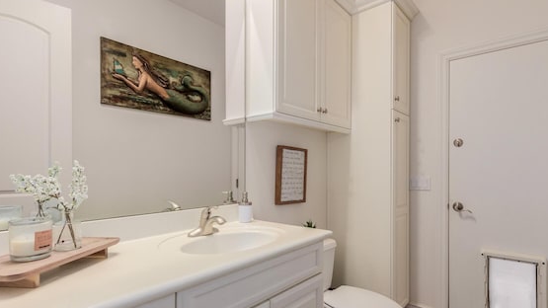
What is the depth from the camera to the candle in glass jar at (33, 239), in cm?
76.3
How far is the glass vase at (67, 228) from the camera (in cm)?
89.6
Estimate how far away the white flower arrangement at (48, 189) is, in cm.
89.1
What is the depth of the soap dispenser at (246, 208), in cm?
157.7
